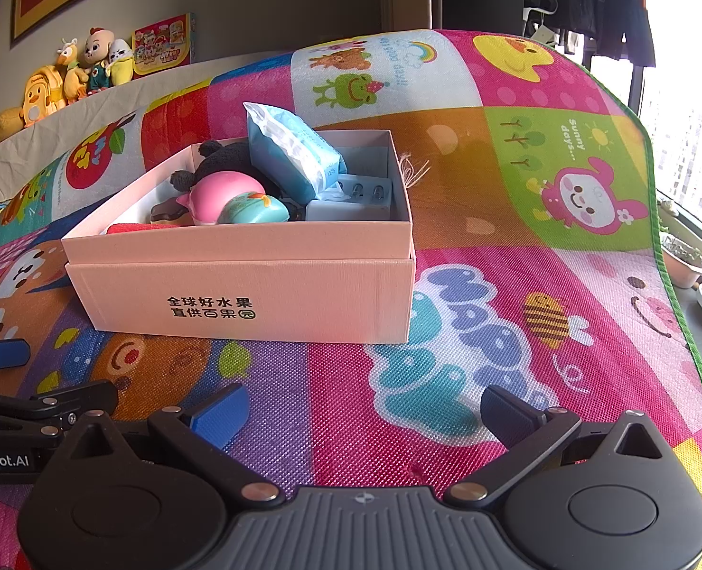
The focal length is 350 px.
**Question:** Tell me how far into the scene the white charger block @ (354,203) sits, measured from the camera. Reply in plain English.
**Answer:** From where the picture was taken, the white charger block @ (354,203) is about 20.2 cm away.

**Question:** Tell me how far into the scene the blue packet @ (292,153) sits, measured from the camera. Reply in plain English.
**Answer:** From where the picture was taken, the blue packet @ (292,153) is about 20.2 cm away.

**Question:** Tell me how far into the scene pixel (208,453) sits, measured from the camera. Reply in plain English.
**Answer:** From where the picture was taken, pixel (208,453) is about 6.5 cm away.

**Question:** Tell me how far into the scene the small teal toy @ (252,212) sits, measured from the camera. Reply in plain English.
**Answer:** From where the picture was taken, the small teal toy @ (252,212) is about 18.2 cm away.

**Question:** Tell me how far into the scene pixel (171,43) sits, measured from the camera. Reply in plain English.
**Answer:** From where the picture was taken, pixel (171,43) is about 91.1 cm away.

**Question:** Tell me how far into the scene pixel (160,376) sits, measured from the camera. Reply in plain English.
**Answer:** From where the picture was taken, pixel (160,376) is about 16.3 cm away.

